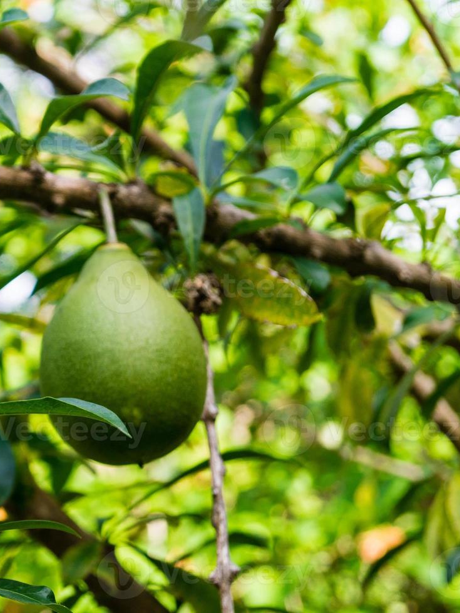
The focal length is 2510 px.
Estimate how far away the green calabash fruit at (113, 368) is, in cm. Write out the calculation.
Edges: (121, 243), (121, 465)
Physical size ≈ 13.2 cm
Size in the image = 465 − 243 = 222 px
Distance from the camera = focal length × physical size ÷ size in the image = 2510 × 13.2 ÷ 222 = 149.2 cm
